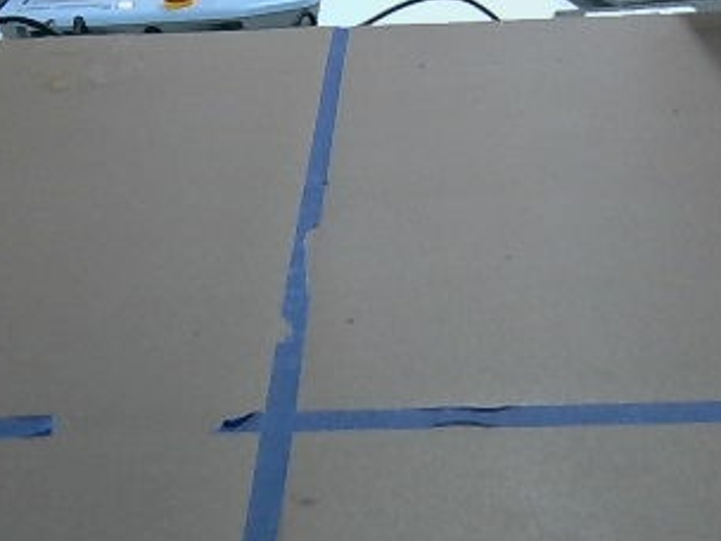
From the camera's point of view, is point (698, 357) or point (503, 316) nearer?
point (698, 357)

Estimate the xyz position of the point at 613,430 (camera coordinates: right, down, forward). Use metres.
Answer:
(0.076, 0.048, 0.331)

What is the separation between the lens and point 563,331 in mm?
379

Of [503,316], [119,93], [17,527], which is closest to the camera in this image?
[17,527]

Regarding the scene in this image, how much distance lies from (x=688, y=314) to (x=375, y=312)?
4.33 inches

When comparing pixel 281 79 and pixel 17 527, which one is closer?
pixel 17 527

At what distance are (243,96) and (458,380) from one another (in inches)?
11.27

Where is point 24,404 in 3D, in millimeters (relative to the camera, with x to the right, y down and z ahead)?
(-109, 44, 355)

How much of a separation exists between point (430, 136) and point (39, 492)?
0.282m

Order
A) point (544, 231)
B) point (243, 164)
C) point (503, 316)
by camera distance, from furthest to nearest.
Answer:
point (243, 164), point (544, 231), point (503, 316)

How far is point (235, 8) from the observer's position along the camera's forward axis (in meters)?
0.990

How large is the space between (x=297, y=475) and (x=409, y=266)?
0.127 metres

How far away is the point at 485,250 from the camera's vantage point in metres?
0.432

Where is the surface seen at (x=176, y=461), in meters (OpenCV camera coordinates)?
(-0.055, 0.057, 0.327)

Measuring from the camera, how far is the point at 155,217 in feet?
1.542

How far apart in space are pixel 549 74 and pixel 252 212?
0.691 ft

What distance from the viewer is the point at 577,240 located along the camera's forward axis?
0.434 m

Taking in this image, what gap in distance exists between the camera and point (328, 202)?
18.65 inches

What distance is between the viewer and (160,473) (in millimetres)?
322

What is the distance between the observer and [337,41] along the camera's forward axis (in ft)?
2.182

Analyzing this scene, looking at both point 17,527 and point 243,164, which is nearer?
point 17,527

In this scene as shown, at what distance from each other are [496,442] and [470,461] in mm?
12

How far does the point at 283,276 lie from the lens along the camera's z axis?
1.379 ft
